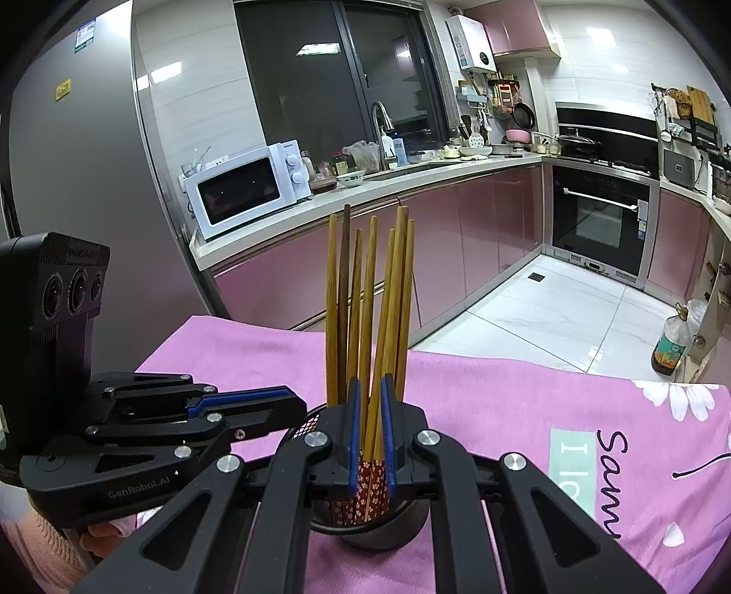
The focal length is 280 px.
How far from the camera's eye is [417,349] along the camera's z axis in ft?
4.31

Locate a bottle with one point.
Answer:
(670, 347)

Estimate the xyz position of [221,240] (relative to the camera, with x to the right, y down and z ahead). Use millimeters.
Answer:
(-457, -244, 777)

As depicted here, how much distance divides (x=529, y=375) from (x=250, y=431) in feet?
0.80

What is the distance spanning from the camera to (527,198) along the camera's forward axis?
147.2 cm

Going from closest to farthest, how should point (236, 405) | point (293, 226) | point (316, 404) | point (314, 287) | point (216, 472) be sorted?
1. point (216, 472)
2. point (236, 405)
3. point (316, 404)
4. point (293, 226)
5. point (314, 287)

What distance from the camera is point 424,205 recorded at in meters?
1.03

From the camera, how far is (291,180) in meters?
0.91

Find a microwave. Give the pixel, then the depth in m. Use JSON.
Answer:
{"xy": [247, 190], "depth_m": 0.826}

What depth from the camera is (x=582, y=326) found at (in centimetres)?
113.8

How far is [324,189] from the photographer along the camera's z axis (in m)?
1.09

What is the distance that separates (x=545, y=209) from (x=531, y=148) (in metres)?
0.59

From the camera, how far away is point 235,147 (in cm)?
99.7

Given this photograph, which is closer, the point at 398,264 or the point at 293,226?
the point at 398,264

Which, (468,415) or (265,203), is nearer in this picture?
(468,415)

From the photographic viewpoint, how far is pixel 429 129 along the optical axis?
1699 mm

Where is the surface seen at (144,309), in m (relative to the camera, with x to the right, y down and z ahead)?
(-0.568, -0.022, 0.554)

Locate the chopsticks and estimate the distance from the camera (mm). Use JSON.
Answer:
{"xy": [366, 297], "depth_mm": 143}

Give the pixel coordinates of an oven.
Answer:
(599, 215)

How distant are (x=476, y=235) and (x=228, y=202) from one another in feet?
3.67

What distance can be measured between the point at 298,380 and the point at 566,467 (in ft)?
0.94
